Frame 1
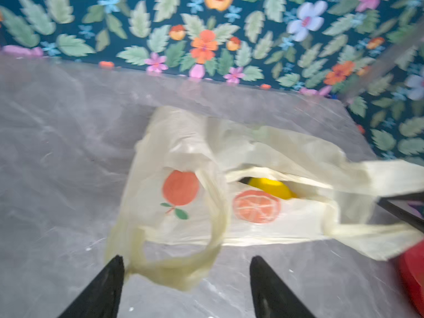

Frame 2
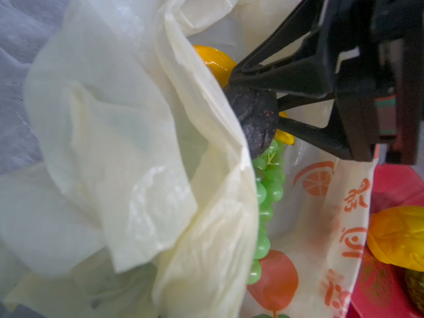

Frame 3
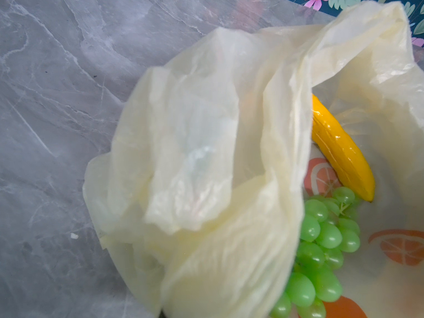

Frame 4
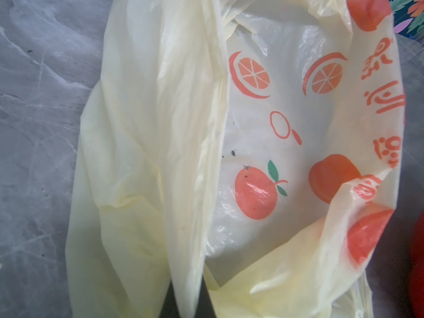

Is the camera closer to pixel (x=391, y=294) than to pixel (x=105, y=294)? nope
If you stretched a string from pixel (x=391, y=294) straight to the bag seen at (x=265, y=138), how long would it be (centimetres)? 18.0
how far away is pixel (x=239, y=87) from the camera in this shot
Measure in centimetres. 20.7
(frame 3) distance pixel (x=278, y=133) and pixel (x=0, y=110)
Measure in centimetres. 22.2
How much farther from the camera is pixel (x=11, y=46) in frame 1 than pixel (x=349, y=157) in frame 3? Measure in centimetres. 15.2
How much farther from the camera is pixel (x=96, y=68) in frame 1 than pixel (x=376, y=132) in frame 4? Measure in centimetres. 27.3
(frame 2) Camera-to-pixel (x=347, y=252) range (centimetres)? 14.1
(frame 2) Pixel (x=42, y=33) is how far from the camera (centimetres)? 16.8
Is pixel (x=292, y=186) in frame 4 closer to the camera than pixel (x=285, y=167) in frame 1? yep
